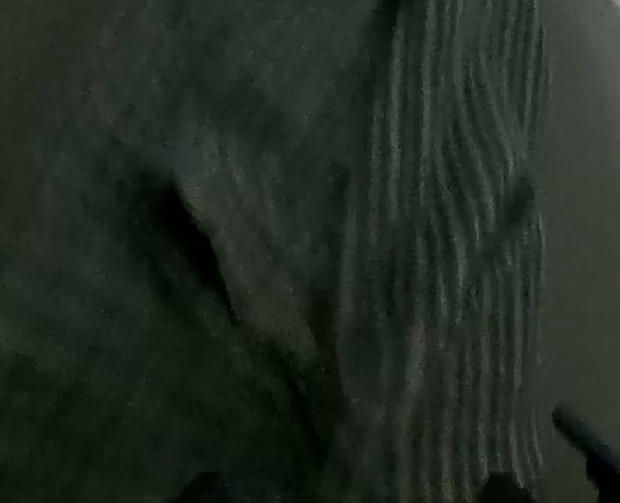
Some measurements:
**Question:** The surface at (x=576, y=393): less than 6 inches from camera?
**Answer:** no

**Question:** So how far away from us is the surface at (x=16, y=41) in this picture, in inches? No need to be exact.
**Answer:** 7 inches

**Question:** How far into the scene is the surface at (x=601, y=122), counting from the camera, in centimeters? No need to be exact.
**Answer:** 42 centimeters

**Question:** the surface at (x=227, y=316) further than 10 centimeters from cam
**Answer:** yes

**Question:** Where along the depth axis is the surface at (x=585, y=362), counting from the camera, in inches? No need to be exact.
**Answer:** 12 inches

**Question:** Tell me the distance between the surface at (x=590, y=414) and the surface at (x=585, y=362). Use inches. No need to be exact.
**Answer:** 1 inch

